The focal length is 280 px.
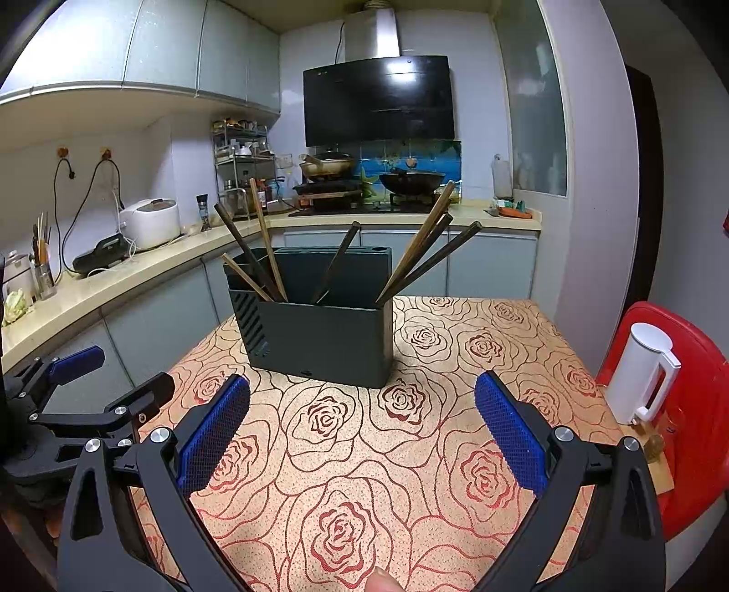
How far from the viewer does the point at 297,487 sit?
0.214 meters

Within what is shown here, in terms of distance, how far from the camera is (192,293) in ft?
2.685

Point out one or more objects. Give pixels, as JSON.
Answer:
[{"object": "white kettle", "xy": [643, 374]}, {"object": "red chair", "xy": [693, 410]}]

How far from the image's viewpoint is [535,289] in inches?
39.57

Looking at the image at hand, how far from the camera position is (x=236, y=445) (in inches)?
10.12

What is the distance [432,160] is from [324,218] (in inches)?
30.10

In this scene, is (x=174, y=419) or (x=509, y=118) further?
(x=509, y=118)

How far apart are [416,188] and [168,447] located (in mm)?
1312

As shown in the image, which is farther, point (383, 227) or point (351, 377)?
point (383, 227)

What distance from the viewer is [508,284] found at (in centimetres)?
107.0

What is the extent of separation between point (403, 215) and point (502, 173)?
0.706 m

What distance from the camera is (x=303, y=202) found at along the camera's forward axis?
1.605 m

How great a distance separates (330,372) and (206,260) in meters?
0.762

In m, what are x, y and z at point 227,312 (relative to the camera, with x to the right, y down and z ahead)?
(-0.525, 0.052, 1.006)

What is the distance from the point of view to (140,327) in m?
0.609

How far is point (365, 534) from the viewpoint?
16.8cm

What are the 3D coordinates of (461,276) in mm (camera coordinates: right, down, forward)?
(412, -94, 1113)

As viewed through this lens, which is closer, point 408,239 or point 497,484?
point 497,484
